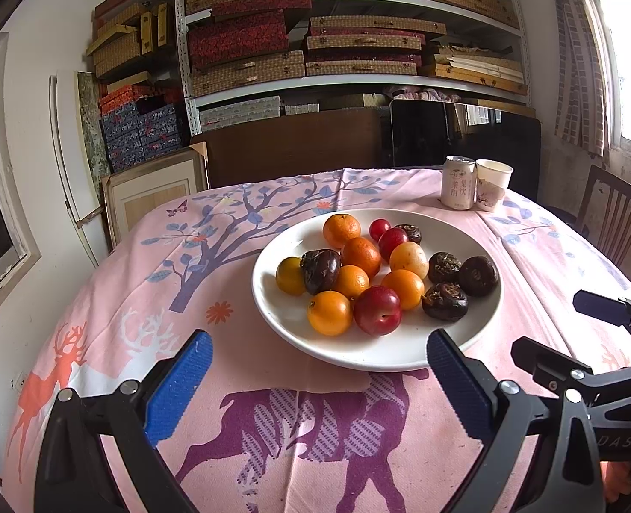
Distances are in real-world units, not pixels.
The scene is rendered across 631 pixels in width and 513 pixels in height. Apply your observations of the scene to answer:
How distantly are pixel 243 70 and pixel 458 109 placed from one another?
39.45 inches

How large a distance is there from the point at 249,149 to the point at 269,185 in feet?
2.134

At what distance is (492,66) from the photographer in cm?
88.2

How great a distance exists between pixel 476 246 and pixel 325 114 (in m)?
1.020

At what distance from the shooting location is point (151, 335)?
0.236 m

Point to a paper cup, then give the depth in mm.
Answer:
[493,184], 366 mm

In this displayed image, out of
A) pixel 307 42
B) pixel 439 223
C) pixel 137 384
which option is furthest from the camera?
pixel 307 42

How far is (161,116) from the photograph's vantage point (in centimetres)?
104.6

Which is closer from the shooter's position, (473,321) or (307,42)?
(473,321)

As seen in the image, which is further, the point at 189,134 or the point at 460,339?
the point at 189,134

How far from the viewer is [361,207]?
1.479ft

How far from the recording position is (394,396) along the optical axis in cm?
17.0

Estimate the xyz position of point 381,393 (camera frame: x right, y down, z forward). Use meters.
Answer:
(0.049, 0.103, 0.173)

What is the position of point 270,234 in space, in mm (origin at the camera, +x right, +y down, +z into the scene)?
(-70, -35, 404)

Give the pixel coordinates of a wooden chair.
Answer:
(622, 226)

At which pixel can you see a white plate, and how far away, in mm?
(473,337), 159 mm

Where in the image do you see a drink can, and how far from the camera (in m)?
[458,182], 0.390 m

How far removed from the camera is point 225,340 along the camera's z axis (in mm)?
231

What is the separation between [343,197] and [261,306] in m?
0.335

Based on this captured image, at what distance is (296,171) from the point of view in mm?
1164

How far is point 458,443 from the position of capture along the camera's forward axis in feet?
0.416
